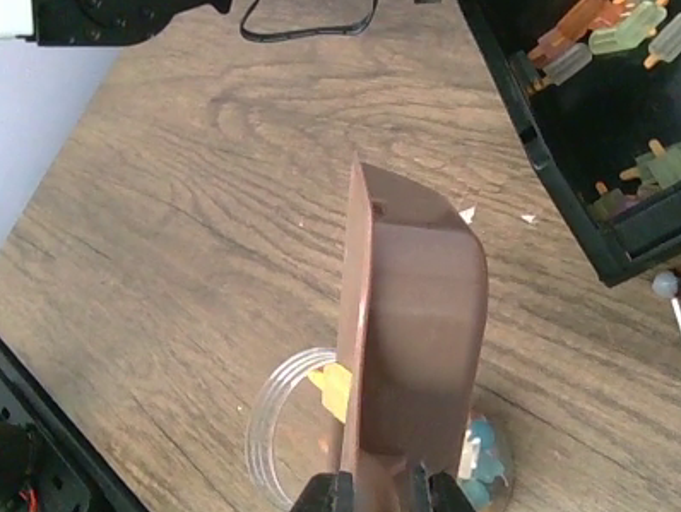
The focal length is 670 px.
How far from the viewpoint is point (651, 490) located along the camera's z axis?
0.28 metres

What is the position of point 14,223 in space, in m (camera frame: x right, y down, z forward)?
(-0.342, -0.034, 0.714)

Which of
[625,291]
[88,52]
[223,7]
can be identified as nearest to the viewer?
[625,291]

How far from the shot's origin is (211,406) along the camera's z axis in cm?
44.5

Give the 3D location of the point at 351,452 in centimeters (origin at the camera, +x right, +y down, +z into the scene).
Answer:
(0.2, 3.3, 11.2)

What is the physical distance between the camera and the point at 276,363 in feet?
1.40

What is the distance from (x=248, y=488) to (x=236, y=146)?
0.27 meters

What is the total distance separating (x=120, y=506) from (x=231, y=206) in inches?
8.95

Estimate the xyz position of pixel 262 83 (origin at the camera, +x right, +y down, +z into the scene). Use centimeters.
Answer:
(-6.4, -14.2, 55.6)

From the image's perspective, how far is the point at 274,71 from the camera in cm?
55.2

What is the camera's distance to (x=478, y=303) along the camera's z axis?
11.3 centimetres

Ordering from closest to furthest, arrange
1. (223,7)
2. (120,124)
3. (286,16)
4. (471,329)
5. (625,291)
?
(471,329)
(625,291)
(223,7)
(286,16)
(120,124)

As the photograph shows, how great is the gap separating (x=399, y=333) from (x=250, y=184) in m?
0.41

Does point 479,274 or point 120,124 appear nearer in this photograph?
point 479,274

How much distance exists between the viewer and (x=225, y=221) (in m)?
0.51

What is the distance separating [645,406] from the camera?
29.0 centimetres

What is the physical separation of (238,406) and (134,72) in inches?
16.20

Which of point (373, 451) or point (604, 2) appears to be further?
point (604, 2)

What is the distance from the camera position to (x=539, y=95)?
15.07 inches

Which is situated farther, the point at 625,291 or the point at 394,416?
the point at 625,291

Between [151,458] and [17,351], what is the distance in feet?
0.75

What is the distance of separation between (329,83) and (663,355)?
1.036 ft

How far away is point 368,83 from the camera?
481 mm
